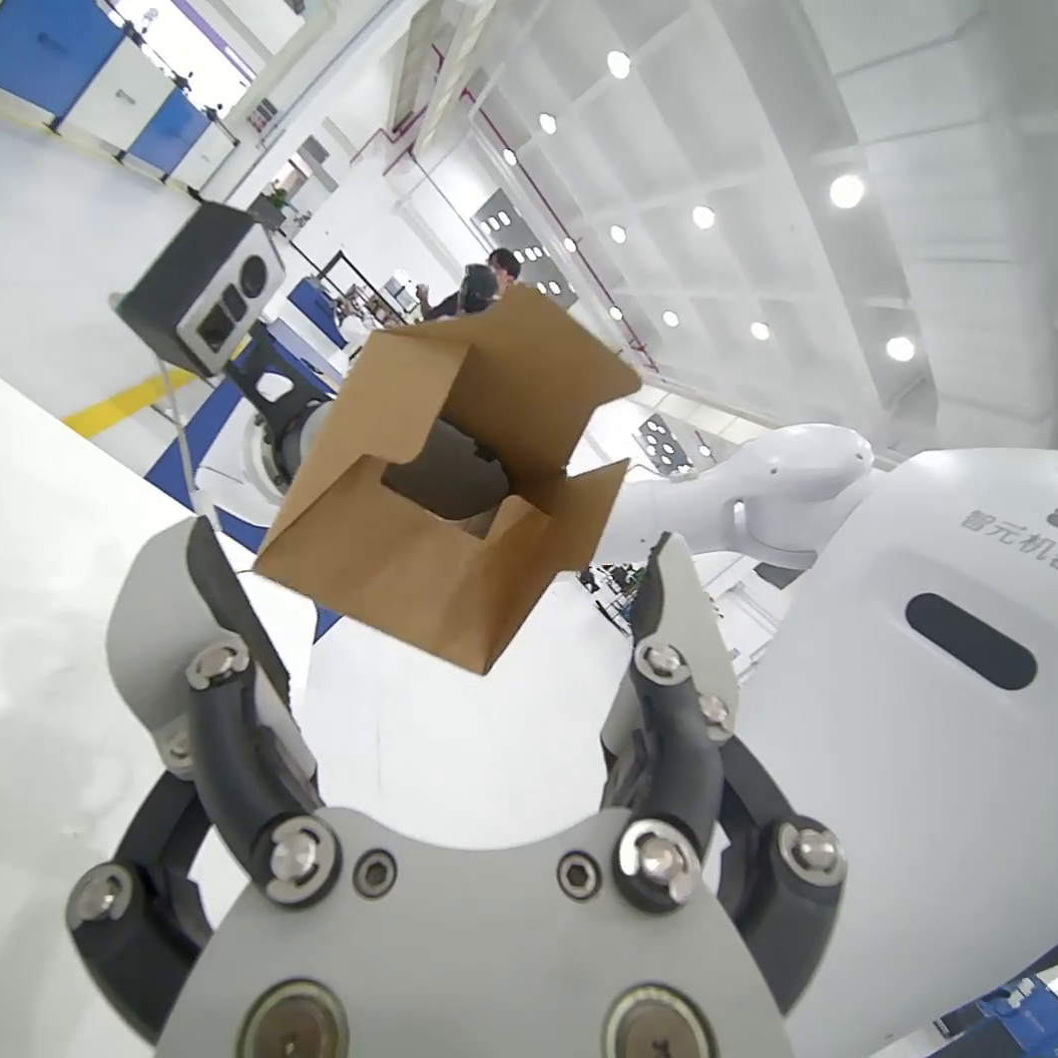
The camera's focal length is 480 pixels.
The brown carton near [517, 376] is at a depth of 0.13 m.
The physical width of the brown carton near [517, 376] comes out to 0.08 m.
